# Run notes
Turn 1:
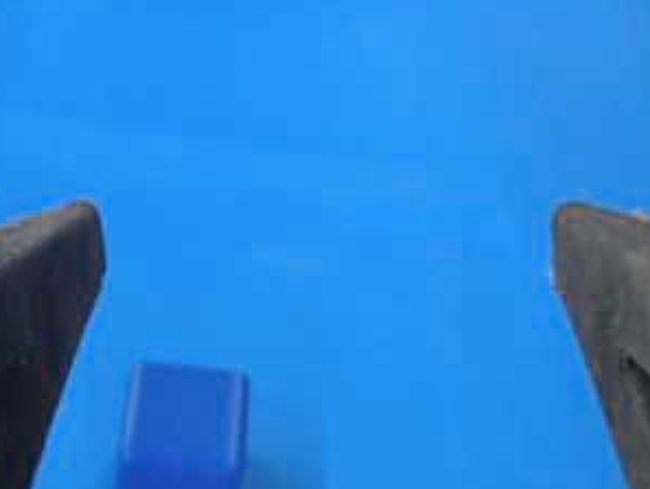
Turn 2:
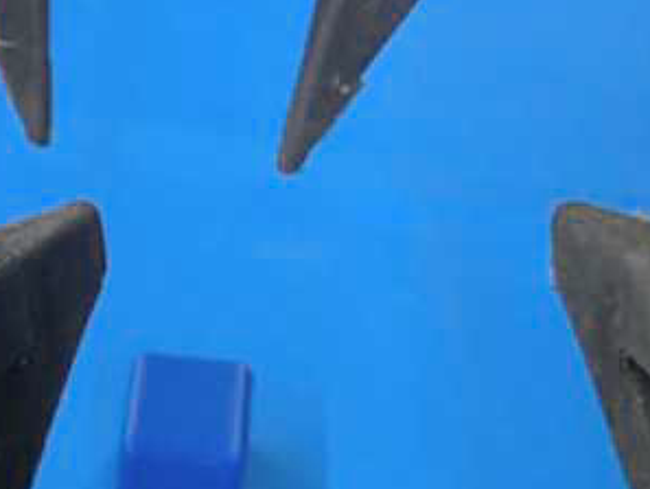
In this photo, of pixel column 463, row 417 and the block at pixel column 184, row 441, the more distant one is pixel column 463, row 417.
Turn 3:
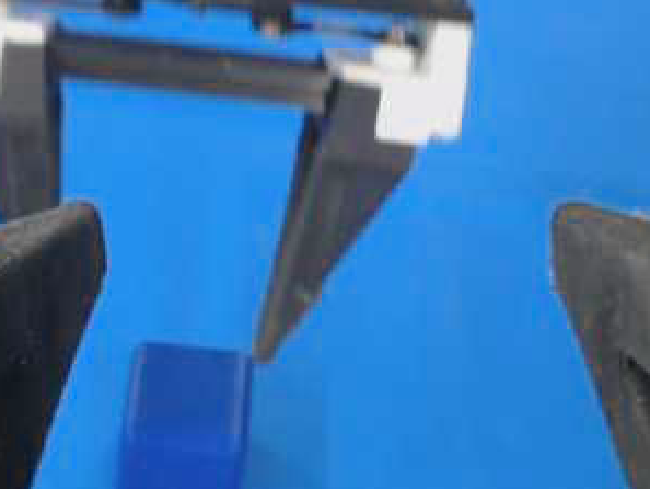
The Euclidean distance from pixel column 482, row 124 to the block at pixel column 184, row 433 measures 26 cm.
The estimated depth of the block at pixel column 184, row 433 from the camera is 43 cm.
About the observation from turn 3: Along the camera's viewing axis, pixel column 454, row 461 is 49 cm out.
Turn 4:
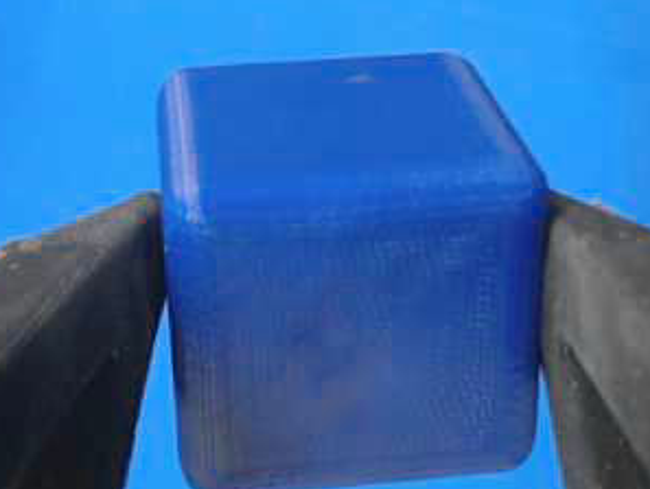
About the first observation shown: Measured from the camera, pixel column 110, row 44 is 65 cm away.
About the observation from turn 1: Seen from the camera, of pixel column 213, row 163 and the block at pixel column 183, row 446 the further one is pixel column 213, row 163.
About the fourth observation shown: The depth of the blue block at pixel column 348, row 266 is 14 cm.
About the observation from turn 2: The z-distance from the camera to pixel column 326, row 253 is 56 cm.
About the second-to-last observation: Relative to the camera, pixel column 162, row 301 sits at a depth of 52 cm.
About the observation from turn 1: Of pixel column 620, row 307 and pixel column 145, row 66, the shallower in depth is pixel column 620, row 307.
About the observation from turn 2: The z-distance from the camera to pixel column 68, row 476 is 46 cm.
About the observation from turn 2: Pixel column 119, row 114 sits 61 cm from the camera.
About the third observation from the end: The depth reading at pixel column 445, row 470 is 49 cm.
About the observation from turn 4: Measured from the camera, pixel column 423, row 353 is 14 cm away.
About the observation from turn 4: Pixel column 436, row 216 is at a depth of 14 cm.
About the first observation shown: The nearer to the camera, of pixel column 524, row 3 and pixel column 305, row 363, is pixel column 305, row 363.
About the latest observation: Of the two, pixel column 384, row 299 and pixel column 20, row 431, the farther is pixel column 384, row 299.
